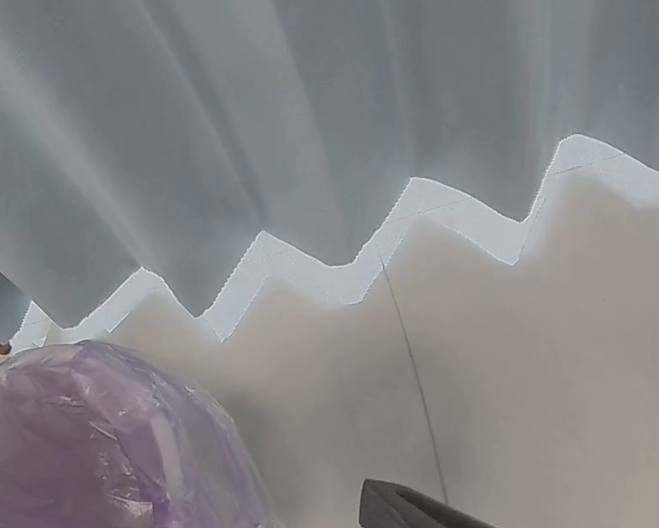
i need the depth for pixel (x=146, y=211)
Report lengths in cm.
Around 38.5 cm

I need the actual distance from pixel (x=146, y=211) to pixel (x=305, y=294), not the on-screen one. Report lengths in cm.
Around 22.0 cm

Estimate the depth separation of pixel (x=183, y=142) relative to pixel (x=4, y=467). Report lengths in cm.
Around 17.5 cm

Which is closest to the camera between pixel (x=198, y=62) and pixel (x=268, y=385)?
Pixel (x=198, y=62)

